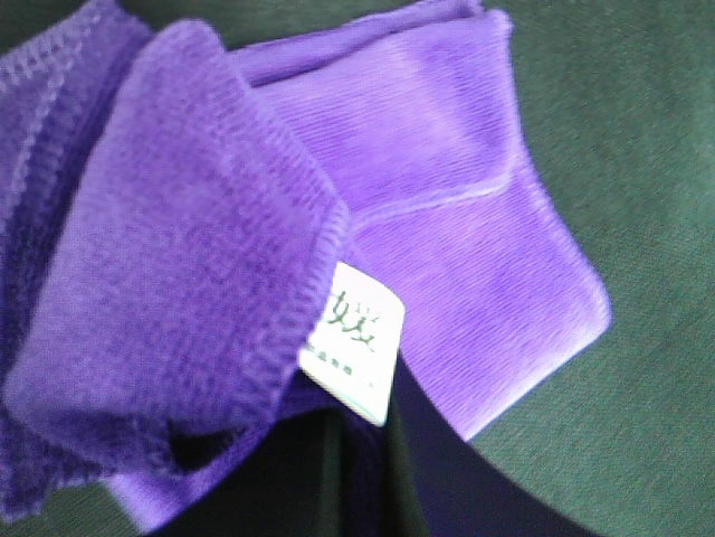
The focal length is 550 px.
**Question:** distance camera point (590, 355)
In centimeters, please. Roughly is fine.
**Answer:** 23

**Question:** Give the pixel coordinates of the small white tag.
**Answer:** (354, 344)

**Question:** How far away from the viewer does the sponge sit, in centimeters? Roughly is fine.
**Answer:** sponge not visible

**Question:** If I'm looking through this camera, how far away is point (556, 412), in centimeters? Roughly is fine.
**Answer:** 23

